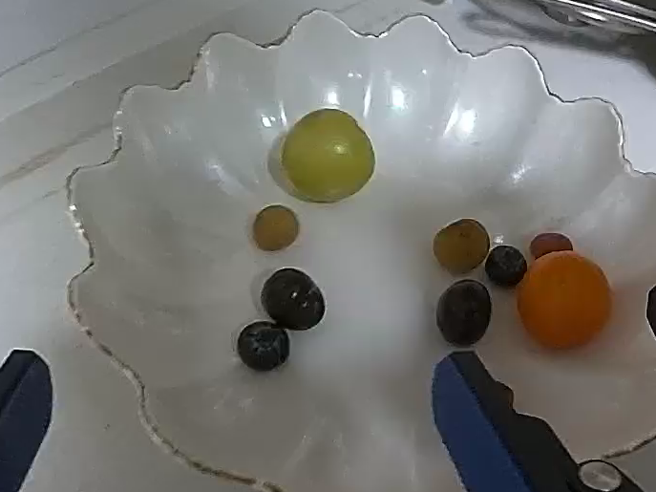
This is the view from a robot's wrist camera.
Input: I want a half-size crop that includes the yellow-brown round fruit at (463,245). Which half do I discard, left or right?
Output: left
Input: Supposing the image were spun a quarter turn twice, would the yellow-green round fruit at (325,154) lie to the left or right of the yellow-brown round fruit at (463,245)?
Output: right
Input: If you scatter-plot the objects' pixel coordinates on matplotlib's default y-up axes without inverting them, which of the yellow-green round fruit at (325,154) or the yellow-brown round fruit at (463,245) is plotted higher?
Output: the yellow-brown round fruit
